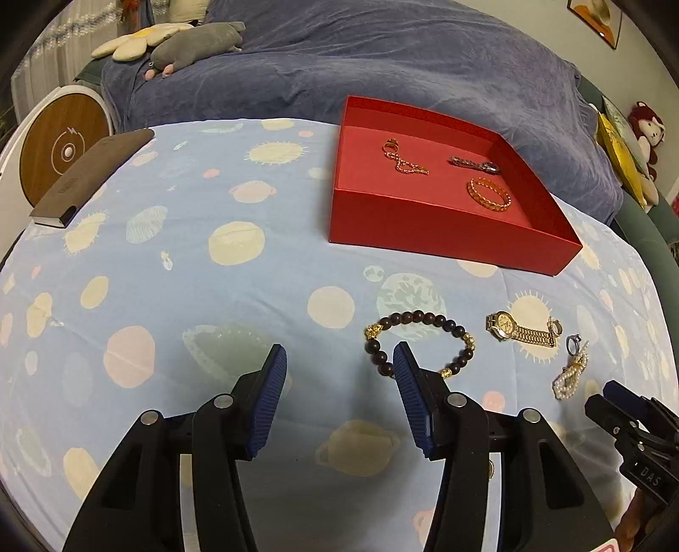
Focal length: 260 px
> how far apart the red tray located at 446,232 and the blue blanket located at 382,64
(Unit: millimeters) Use a full sentence.
The segment joining the red tray located at 446,232 and the blue blanket located at 382,64 has a length of 896 millimeters.
> Give me the range from the camera to the red tray located at 446,232. (Unit: millimeters) Use a full sentence.
The range from the camera to the red tray located at 446,232 is 180 millimeters.
> What distance separates the blue blanket located at 382,64 from the camera, in millimeters? Use a full sentence.
The blue blanket located at 382,64 has a depth from the camera of 677 millimeters.
> Please give distance of the gold watch located at 519,330 from point 375,99. (Unit: millimeters) Use a full sentence.
Measured in 3D, the distance from the gold watch located at 519,330 to point 375,99 is 325 millimeters.
